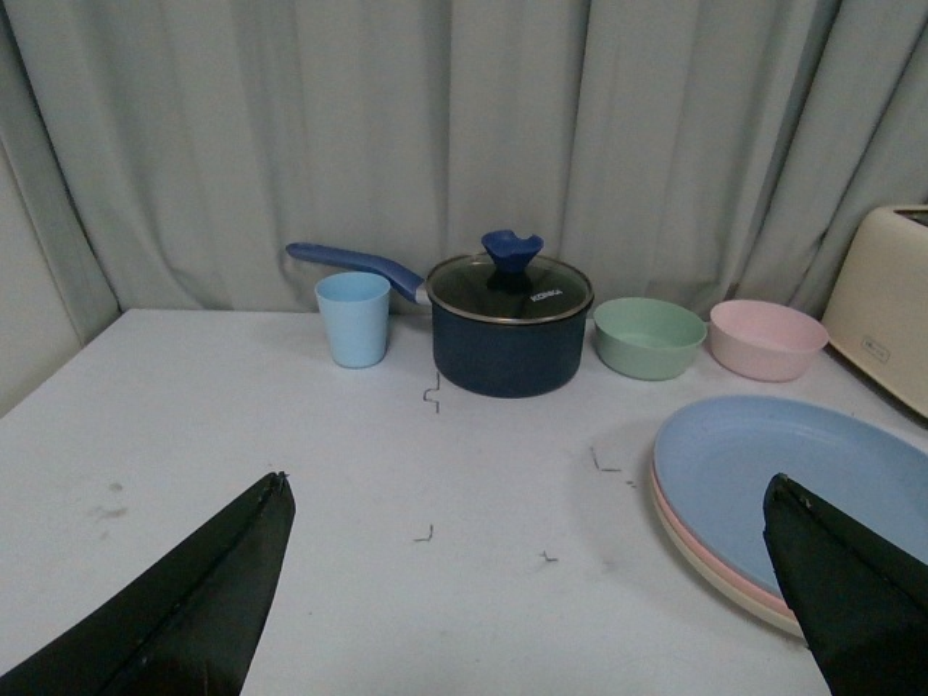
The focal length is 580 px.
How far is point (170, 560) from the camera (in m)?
0.076
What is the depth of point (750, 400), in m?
0.511
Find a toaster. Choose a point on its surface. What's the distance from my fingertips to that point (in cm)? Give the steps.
Where the fingertips would meet: at (514, 478), depth ≈ 10.2 cm
Toaster: at (875, 319), depth ≈ 59.6 cm
Ahead = object depth - fingertip depth = 59.6 - 10.2 = 49.4 cm
Right of the fingertips ≈ 41.9 cm
Down from the fingertips ≈ -6.0 cm
Total distance = √(ahead² + right² + down²) = √(49.4² + 41.9² + (-6.0)²) = 65.1 cm
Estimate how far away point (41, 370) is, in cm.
60.1
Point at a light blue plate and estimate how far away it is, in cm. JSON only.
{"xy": [719, 448], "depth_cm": 49.0}
